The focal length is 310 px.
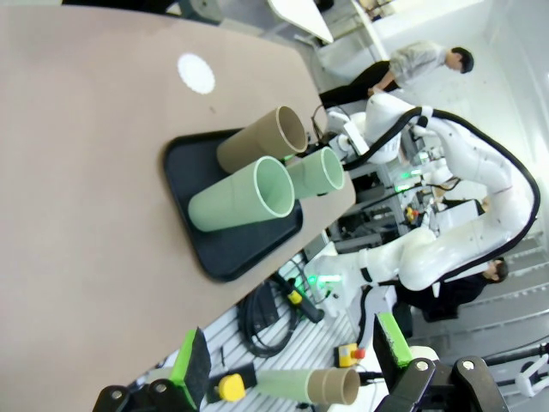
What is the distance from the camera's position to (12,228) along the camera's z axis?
275mm

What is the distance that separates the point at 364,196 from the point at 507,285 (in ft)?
8.044

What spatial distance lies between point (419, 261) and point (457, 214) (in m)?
1.735

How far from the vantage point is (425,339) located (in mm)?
3370

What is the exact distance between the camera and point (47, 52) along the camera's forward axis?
13.23 inches

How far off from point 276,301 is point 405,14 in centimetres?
368.2

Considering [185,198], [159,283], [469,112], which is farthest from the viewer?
[469,112]

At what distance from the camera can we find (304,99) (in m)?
0.961

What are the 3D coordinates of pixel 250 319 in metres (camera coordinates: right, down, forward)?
(-0.059, 0.262, 0.726)

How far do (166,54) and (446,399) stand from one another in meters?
0.645

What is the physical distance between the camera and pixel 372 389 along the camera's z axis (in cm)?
96.5

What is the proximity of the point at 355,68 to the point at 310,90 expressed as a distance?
3.038 metres

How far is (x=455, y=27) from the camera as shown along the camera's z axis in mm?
2917

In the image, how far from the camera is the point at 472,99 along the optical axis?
3382 millimetres

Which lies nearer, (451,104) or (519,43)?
(519,43)

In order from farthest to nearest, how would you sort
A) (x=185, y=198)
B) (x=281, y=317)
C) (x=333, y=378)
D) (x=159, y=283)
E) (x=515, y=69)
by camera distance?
(x=515, y=69) > (x=281, y=317) > (x=333, y=378) > (x=185, y=198) > (x=159, y=283)

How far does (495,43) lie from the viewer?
9.541 ft

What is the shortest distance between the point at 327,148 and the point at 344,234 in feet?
7.344

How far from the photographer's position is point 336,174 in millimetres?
619

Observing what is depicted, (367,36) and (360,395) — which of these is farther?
(367,36)

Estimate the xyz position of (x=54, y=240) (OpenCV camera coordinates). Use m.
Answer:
(-0.271, 0.036, 0.317)

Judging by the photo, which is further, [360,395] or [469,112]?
[469,112]

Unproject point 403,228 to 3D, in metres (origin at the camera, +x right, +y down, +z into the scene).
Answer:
(0.960, 0.130, 2.191)
